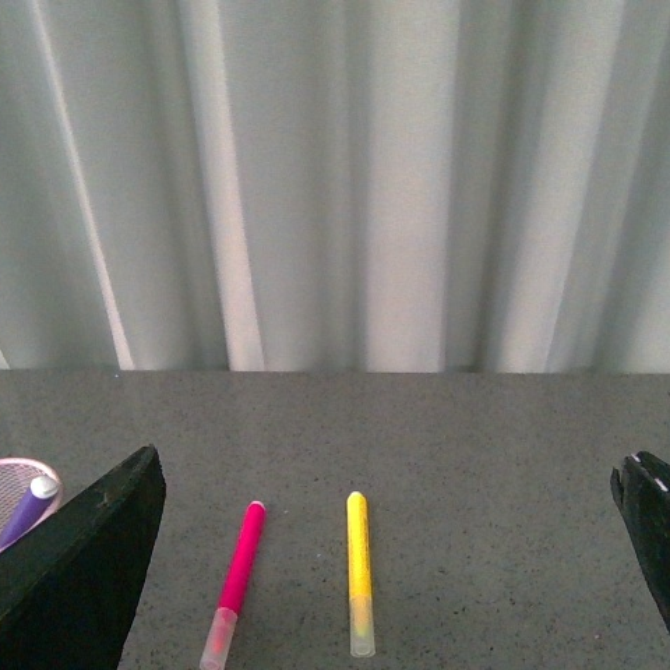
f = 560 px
Which direction, left or right, aligns the end effector with the pink pen near <217, 648>?
Answer:
left
how far is the pink pen near <217, 648> off the gripper line vertically in the hand cam
Use mm.
Answer:
down: 279 millimeters
If I want the fingers aimed exactly at the purple pen near <43, 489>, how do I shift them without going forward in mm?
Answer:
left: 188 millimeters, down: 178 millimeters
How far forward until the jaws are level with the yellow marker in mm?
Answer:
133 millimeters
Camera-to-purple pen near <43, 489> range in mm?
Answer:
338 millimeters
